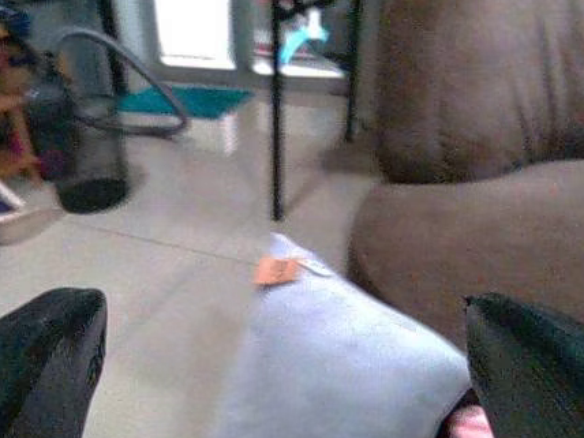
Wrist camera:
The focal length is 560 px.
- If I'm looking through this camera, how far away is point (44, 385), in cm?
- 6.8 centimeters.
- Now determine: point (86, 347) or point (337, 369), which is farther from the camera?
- Point (337, 369).
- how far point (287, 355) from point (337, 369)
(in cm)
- 5.3 centimeters.
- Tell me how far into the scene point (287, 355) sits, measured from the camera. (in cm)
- 47.3 centimeters.
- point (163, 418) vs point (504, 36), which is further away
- Point (163, 418).
